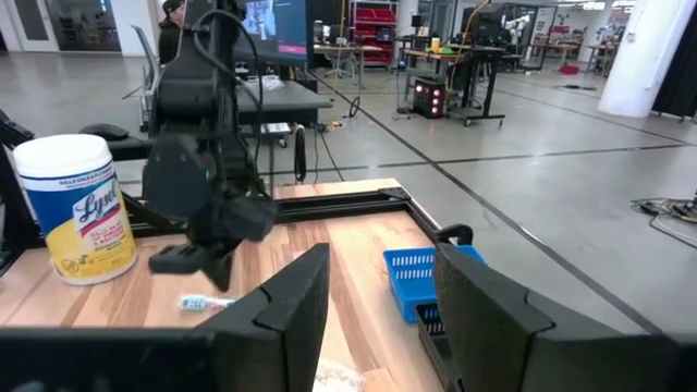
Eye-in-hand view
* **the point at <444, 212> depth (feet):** 8
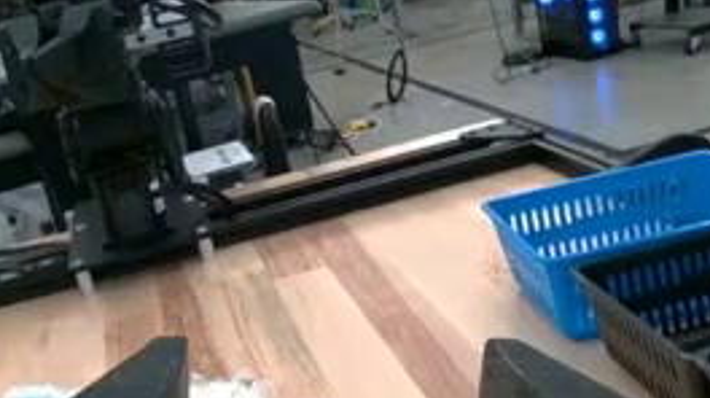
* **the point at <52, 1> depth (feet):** 2
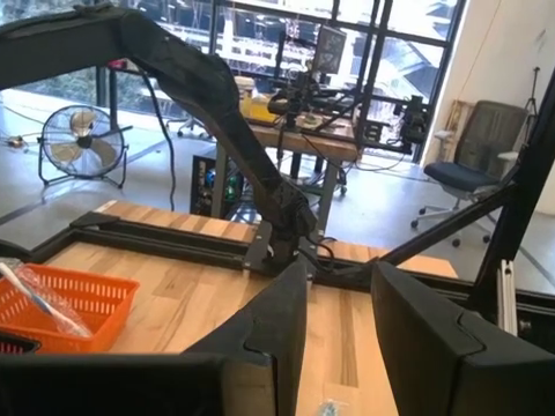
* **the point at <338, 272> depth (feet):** 2
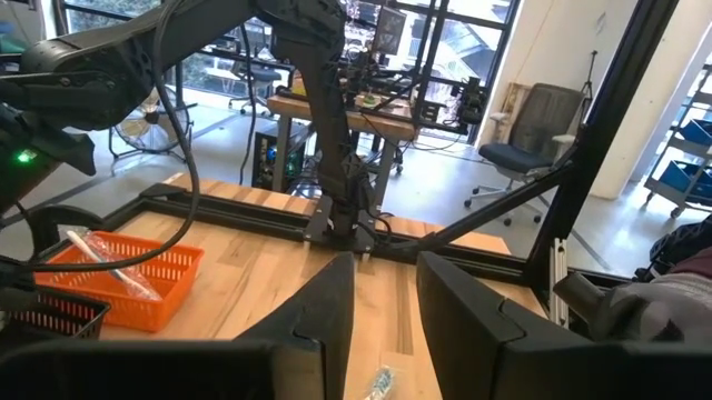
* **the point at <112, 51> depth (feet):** 1
